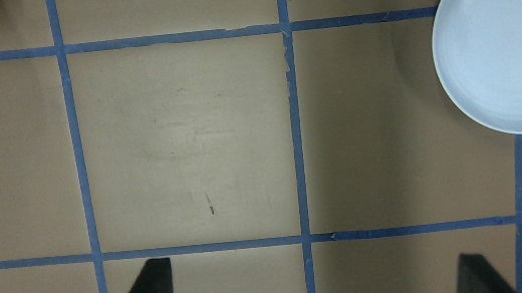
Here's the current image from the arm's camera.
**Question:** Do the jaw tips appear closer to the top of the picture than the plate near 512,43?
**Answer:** No.

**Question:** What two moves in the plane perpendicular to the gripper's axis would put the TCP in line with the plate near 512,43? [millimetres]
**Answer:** Move 231 millimetres to the right and 77 millimetres up.

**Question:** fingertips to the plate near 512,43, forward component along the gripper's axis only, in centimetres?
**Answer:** Close to 33.6 centimetres.

